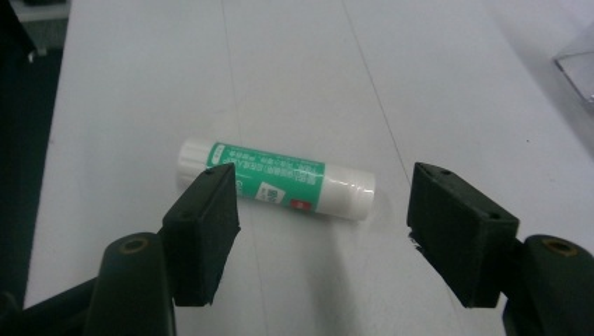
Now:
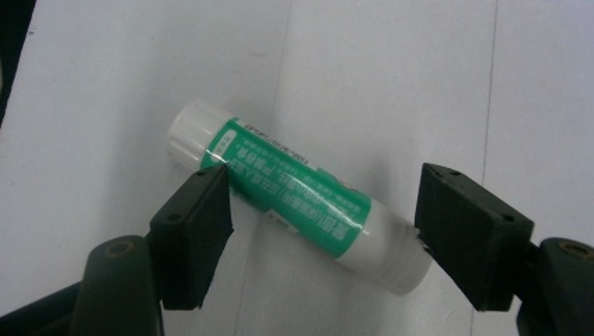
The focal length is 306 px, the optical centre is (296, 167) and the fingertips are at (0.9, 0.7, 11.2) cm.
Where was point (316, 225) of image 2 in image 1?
[295, 181]
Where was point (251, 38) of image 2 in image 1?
[212, 101]
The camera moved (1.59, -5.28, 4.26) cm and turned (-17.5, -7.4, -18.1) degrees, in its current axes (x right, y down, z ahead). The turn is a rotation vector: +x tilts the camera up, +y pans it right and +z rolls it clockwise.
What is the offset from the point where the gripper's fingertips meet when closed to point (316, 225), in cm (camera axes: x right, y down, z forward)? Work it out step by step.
Same point in image 1: (295, 181)
Lens distortion: small
Without the rotation = (295, 181) rotated by (17.5, 7.4, 18.1) degrees = (346, 92)
Parallax in y = 92 - 225 = -133 px
Pixels from centre = 92 - 167 = -75 px
Depth = (focal length × move down - pixels from centre × move ahead) / parallax = (306 × (-5.28) - (-75) × 4.26) / (-133) = (-1615.68 - (-319.5)) / (-133) = -1296.18 / (-133) = 9.7 cm
Right of the camera = (x - centre x) × depth / focal length = (316 - 296) × 9.7 / 306 = 0.6 cm
Down from the camera = (y - centre y) × depth / focal length = (225 - 167) × 9.7 / 306 = 1.8 cm
Offset = (right, down, depth) - fingertips = (0.6, 1.8, 9.7) - (0.9, 0.7, 11.2) = (-0.3, 1.1, -1.5) cm
Between the fingers? yes
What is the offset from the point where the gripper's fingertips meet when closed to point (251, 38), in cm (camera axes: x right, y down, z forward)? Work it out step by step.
Same point in image 1: (212, 101)
Lens distortion: small
Without the rotation = (212, 101) rotated by (17.5, 7.4, 18.1) degrees = (287, -23)
Parallax in y = -23 - 38 = -61 px
Pixels from centre = -23 - 167 = -190 px
Depth = (focal length × move down - pixels from centre × move ahead) / parallax = (306 × (-5.28) - (-190) × 4.26) / (-61) = (-1615.68 - (-809.4)) / (-61) = -806.28 / (-61) = 13.2 cm
Right of the camera = (x - centre x) × depth / focal length = (251 - 296) × 13.2 / 306 = -1.9 cm
Down from the camera = (y - centre y) × depth / focal length = (38 - 167) × 13.2 / 306 = -5.6 cm
Offset = (right, down, depth) - fingertips = (-1.9, -5.6, 13.2) - (0.9, 0.7, 11.2) = (-2.8, -6.3, 2.0) cm
Between the fingers? no
